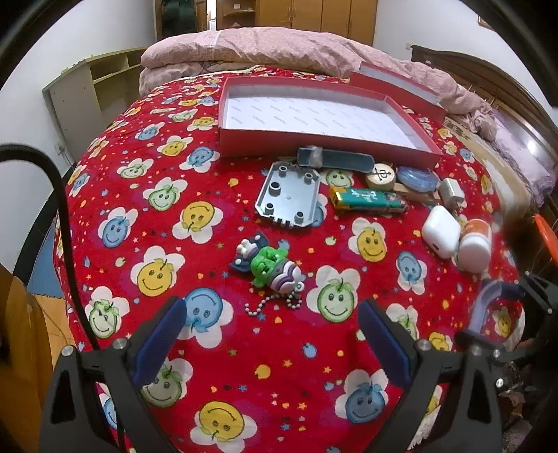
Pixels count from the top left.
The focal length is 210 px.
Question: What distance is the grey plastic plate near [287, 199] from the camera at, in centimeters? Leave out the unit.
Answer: 17.3

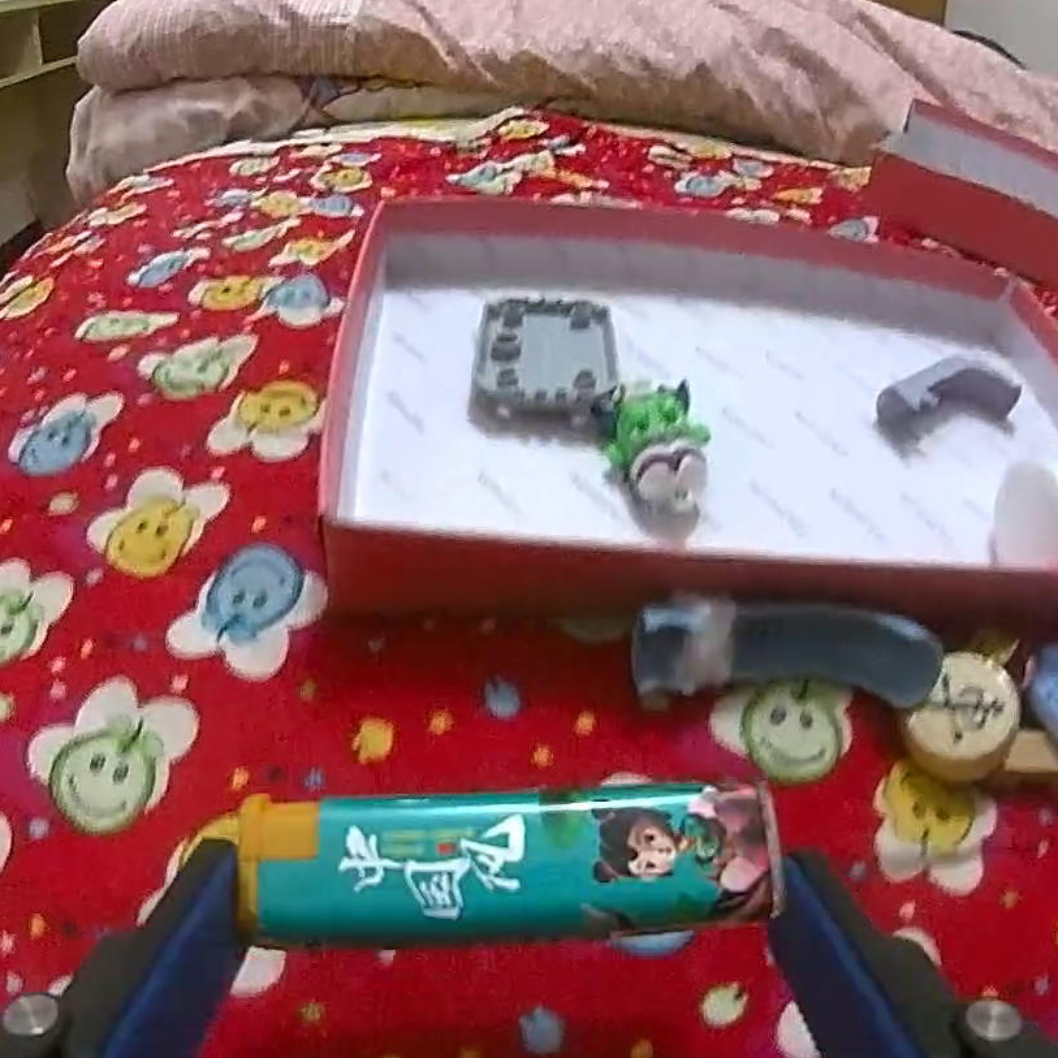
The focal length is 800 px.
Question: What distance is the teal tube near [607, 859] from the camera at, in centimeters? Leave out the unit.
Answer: 11.0

